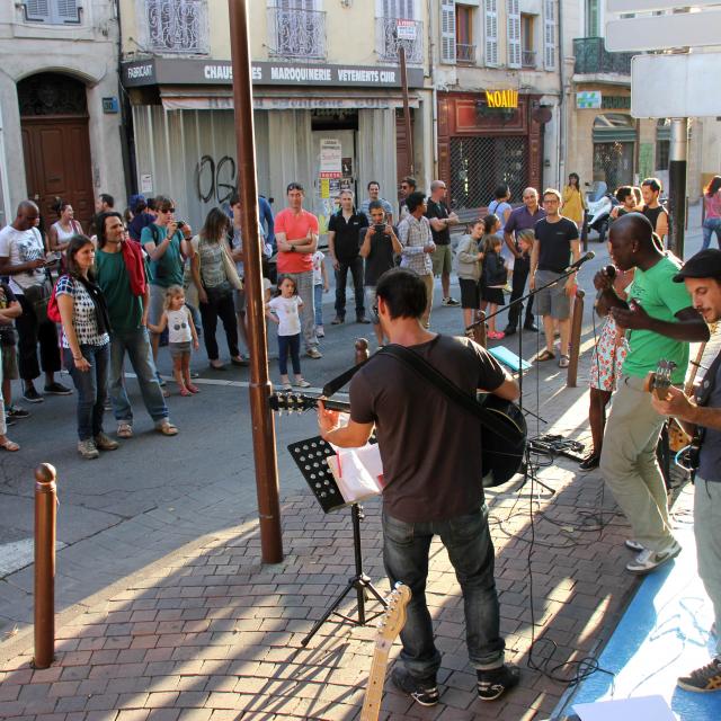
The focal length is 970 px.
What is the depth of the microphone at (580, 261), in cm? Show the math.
Edge pixels: (564, 273), (593, 251)
Actual size across the line of sight ≈ 25.1 cm
Size in pixels = √((593 - 564)² + (273 - 251)²) = 36 px
Depth = focal length × actual size / size in pixels = 970 × 25.1 / 36 = 676.3 cm
